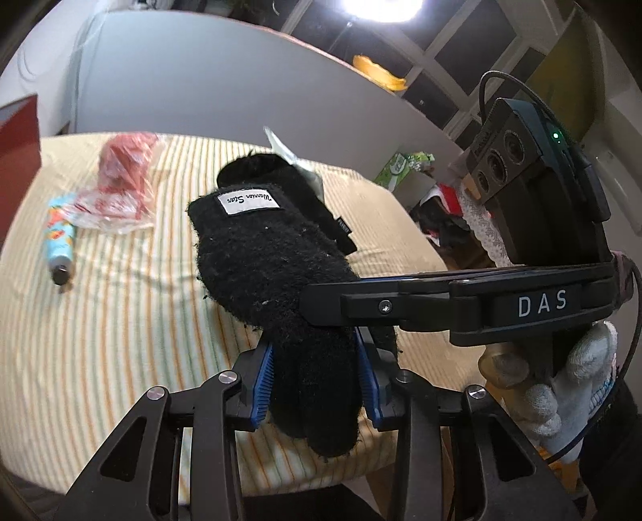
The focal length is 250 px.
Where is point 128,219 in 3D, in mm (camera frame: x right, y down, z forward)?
(-164, -40, 167)

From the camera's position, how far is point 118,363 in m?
0.11

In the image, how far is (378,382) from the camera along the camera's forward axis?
0.247 feet

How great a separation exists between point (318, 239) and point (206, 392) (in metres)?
0.10

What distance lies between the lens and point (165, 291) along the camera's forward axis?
16.0 centimetres

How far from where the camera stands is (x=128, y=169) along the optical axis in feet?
0.54

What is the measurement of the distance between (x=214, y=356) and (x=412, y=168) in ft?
2.88

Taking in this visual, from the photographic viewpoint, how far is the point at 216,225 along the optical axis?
14.2cm

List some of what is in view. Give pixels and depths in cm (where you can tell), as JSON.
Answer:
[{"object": "fuzzy black glove", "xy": [273, 261], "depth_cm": 12.3}, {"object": "small colourful tube", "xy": [60, 245]}, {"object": "red plastic bag", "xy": [120, 180], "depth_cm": 16.1}]

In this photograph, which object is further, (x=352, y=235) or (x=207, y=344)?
(x=352, y=235)

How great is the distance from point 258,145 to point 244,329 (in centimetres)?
65.9

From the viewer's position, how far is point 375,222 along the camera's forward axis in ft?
1.22

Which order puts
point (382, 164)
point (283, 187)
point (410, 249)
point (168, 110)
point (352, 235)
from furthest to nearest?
point (382, 164) > point (168, 110) > point (410, 249) > point (352, 235) > point (283, 187)

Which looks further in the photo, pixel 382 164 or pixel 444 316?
pixel 382 164

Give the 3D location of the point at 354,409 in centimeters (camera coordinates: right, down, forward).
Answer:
(1.8, 6.9, 10.3)

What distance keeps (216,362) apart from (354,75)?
2.490ft

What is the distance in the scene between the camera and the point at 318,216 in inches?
9.94

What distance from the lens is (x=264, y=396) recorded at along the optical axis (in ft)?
0.26
